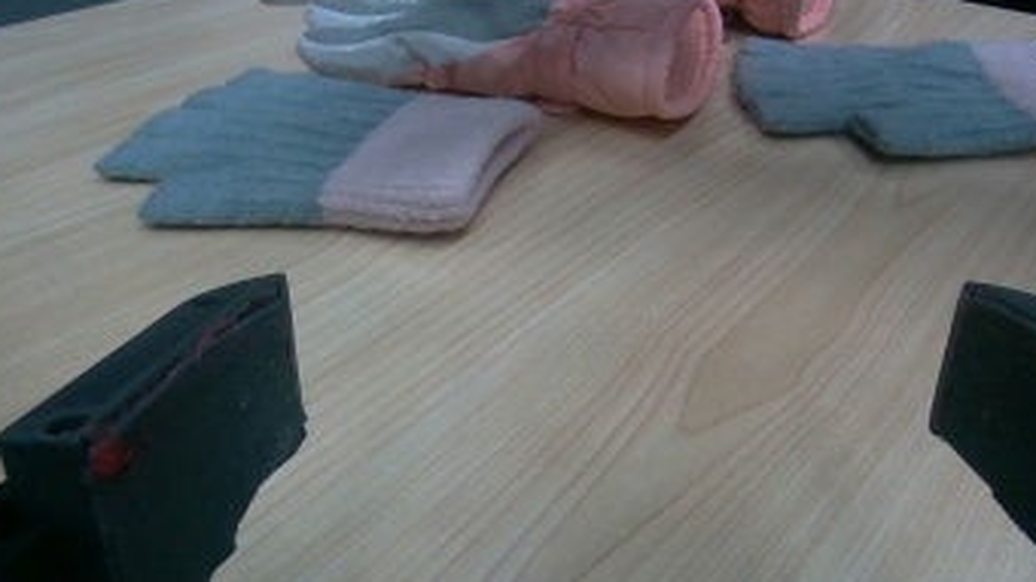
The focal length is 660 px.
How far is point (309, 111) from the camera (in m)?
0.27
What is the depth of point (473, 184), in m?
0.22
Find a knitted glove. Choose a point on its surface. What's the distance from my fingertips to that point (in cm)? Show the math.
Where the fingertips would meet: at (611, 324), depth ≈ 11.4 cm
Knitted glove: at (281, 150), depth ≈ 24.5 cm
Ahead = object depth − fingertip depth = 24.5 − 11.4 = 13.1 cm
Right of the fingertips ≈ -11.1 cm
Down from the fingertips ≈ -5.6 cm
Distance = √(ahead² + right² + down²) = √(13.1² + (-11.1)² + (-5.6)²) = 18.1 cm
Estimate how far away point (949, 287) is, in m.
0.19
